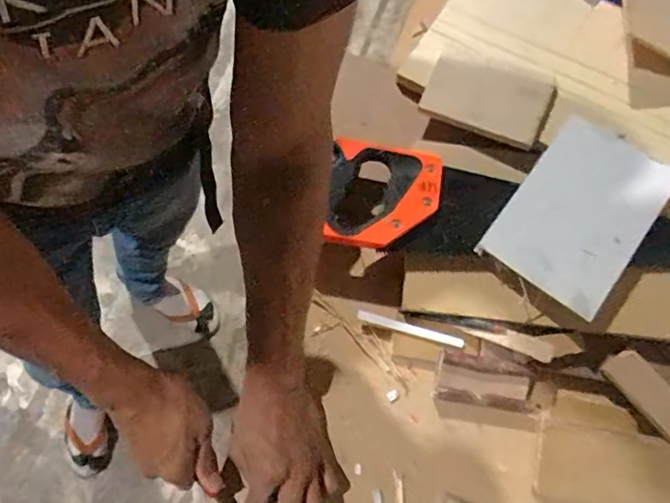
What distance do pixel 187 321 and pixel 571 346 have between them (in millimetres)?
866

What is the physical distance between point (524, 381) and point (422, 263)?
0.147m

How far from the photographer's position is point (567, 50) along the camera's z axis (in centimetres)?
62.9

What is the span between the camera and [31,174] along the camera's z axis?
0.359 m

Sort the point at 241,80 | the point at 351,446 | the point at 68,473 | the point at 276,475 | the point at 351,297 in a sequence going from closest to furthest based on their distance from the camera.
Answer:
1. the point at 241,80
2. the point at 276,475
3. the point at 351,446
4. the point at 351,297
5. the point at 68,473

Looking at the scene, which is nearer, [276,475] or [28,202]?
[28,202]

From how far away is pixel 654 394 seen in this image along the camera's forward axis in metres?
0.548

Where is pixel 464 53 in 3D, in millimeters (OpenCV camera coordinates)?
(146, -225, 632)

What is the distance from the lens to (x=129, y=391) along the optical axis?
0.436 metres

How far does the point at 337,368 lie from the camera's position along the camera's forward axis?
0.546 meters

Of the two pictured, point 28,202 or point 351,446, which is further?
point 351,446

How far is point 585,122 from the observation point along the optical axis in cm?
58.8

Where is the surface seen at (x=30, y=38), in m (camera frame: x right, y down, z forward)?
(-0.139, -0.097, 0.240)

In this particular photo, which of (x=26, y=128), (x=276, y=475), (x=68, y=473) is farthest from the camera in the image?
(x=68, y=473)

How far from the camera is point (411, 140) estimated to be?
0.621 m

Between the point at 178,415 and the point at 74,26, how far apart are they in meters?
0.320

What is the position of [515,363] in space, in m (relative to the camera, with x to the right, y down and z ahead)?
(0.173, 0.108, 0.542)

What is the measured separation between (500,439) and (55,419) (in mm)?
988

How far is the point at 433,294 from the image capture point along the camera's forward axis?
553 millimetres

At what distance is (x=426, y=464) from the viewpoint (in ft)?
1.741

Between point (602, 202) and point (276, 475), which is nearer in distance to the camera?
point (276, 475)

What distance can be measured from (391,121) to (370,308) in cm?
21.7

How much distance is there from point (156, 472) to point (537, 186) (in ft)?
1.496
